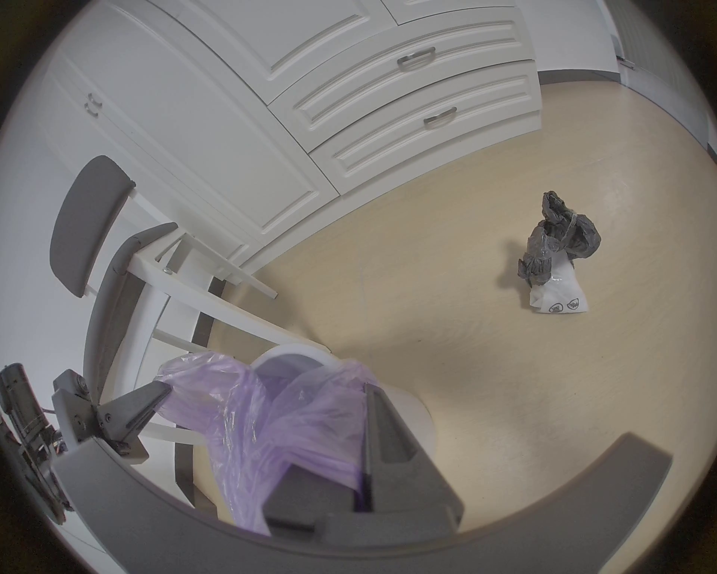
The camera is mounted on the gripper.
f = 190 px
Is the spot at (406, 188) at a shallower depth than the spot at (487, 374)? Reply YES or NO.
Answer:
NO.
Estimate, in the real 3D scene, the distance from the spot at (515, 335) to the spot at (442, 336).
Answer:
129 millimeters.
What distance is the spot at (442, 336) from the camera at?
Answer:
334 millimeters.
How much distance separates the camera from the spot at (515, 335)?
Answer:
265 millimeters.
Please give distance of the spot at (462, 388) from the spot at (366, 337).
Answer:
219 millimeters.
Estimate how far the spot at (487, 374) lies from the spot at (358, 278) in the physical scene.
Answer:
368 millimeters.
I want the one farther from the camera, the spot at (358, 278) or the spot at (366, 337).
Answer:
The spot at (358, 278).
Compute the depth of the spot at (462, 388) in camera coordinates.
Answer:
274 millimeters.
